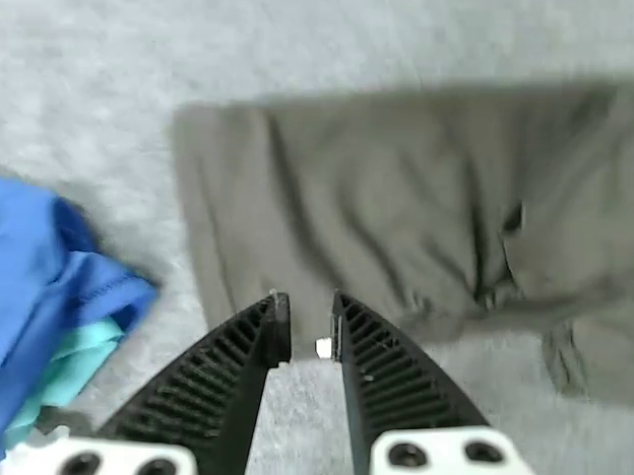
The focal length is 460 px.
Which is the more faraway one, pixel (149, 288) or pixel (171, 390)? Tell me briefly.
Pixel (149, 288) is the more distant one.

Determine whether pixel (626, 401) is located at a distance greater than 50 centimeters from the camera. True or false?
False.

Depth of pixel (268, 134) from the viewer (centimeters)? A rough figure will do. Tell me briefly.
Roughly 28 centimeters.

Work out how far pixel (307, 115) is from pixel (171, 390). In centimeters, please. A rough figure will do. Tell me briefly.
Straight line: 22 centimeters.

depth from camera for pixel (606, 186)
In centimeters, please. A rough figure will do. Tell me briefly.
It's about 29 centimeters away.

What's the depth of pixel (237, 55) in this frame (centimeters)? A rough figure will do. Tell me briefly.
28 centimeters, roughly.

